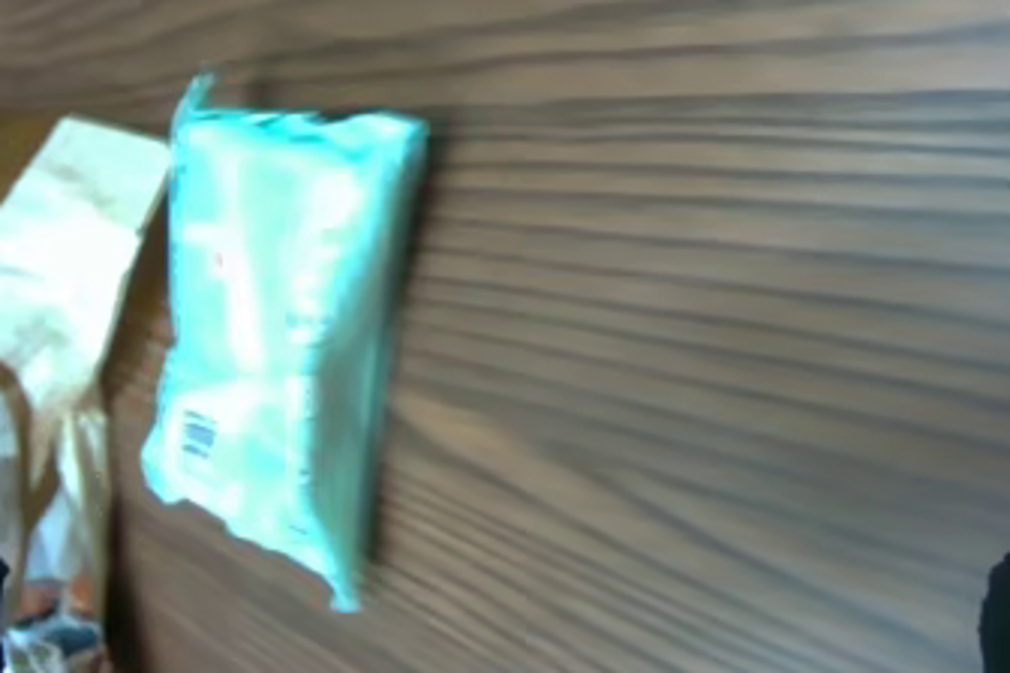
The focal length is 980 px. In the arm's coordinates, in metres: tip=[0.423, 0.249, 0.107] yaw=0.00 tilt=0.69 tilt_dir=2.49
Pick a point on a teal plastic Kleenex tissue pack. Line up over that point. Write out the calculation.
Teal plastic Kleenex tissue pack: pixel (296, 181)
Where the gripper would land: (836, 401)
Offset right in the image ≈ -0.119 m
Offset up in the image ≈ 0.043 m
Image right, in the arm's axes = (cos(yaw), sin(yaw)) = (cos(0.00), sin(0.00)) = (1.000, 0.000)
Image up, in the arm's axes = (-sin(yaw), cos(yaw)) = (0.000, 1.000)
Move = offset right × image right + offset up × image up = -0.119 × (1.000, 0.000) + 0.043 × (0.000, 1.000) = (-0.119, 0.043) m
Goal = tip + move = (0.423, 0.249) + (-0.119, 0.043) = (0.304, 0.292) m
Length of the move = √((-0.119)² + 0.043²) = 0.127 m
Lined up to begin with (within 0.02 m)? 0.127 ≥ 0.02, so no
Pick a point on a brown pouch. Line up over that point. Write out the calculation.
Brown pouch: pixel (7, 196)
Where the gripper would land: (836, 401)
Offset right in the image ≈ -0.239 m
Offset up in the image ≈ 0.039 m
Image right, in the arm's axes = (cos(yaw), sin(yaw)) = (cos(0.00), sin(0.00)) = (1.000, 0.000)
Image up, in the arm's axes = (-sin(yaw), cos(yaw)) = (0.000, 1.000)
Move = offset right × image right + offset up × image up = -0.239 × (1.000, 0.000) + 0.039 × (0.000, 1.000) = (-0.239, 0.039) m
Goal = tip + move = (0.423, 0.249) + (-0.239, 0.039) = (0.184, 0.288) m
Length of the move = √((-0.239)² + 0.039²) = 0.242 m
Lined up to begin with (within 0.02 m)? 0.242 ≥ 0.02, so no
